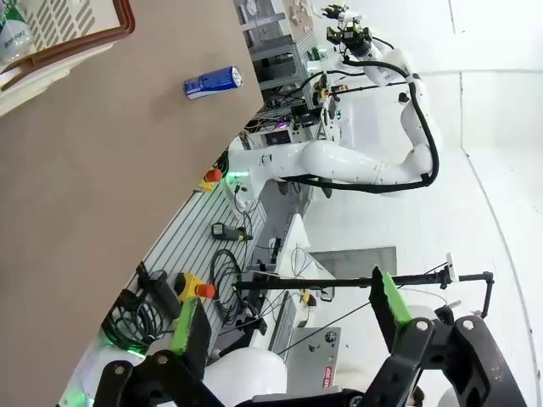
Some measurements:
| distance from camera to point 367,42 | 34.8 inches |
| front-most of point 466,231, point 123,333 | point 123,333 |
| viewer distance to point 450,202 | 125.5 inches |
